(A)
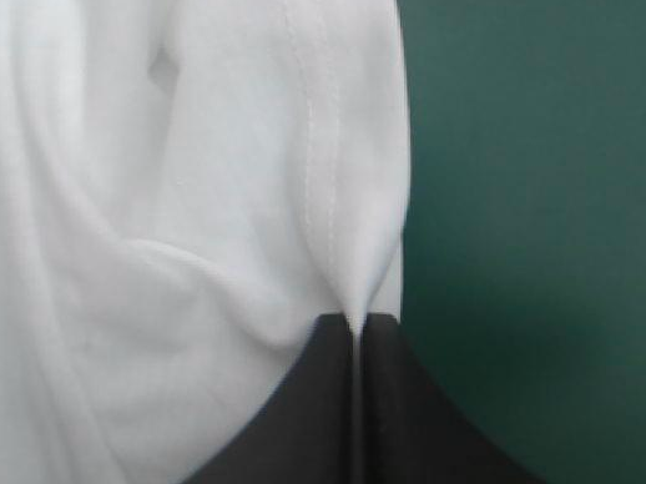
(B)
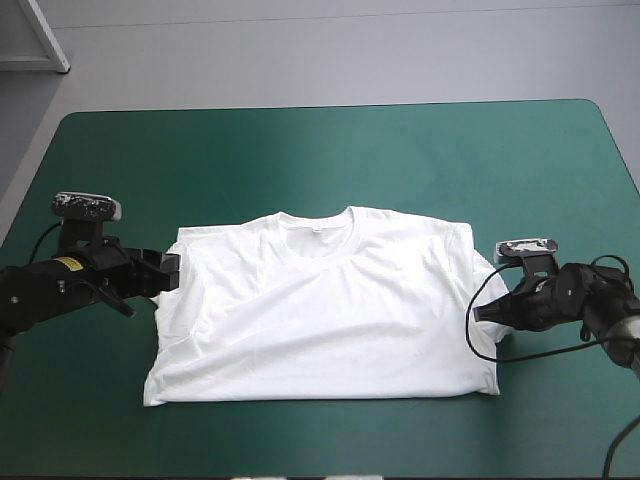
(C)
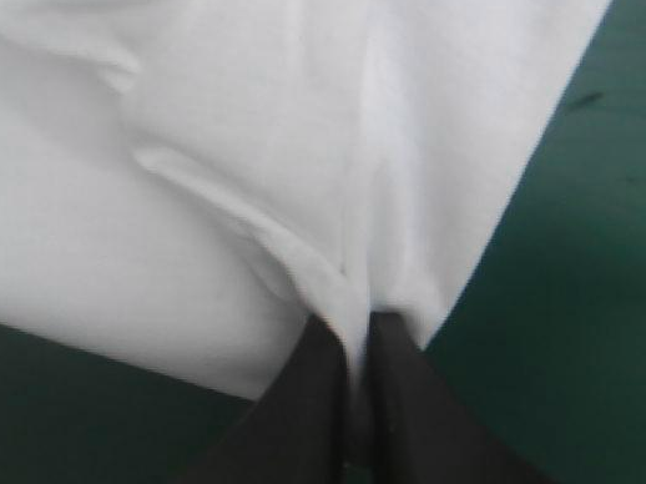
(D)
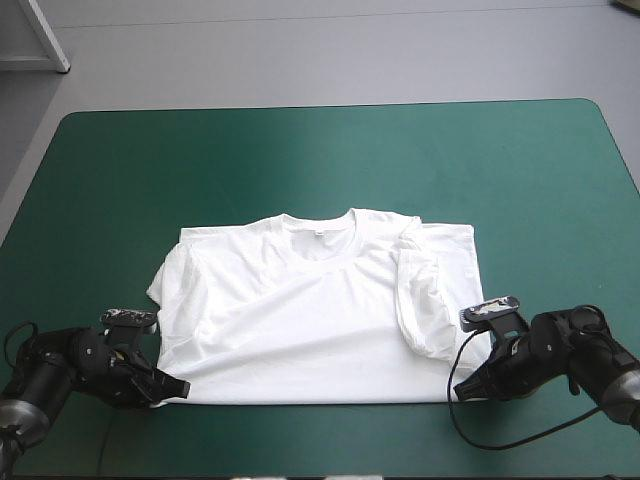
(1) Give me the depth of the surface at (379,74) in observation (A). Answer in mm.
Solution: roughly 137 mm
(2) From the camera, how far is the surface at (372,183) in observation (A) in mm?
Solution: roughly 135 mm
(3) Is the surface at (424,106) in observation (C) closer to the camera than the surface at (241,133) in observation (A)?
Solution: yes
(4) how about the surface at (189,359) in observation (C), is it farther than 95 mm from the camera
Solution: yes
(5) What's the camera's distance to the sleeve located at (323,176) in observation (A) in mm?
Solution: roughly 136 mm
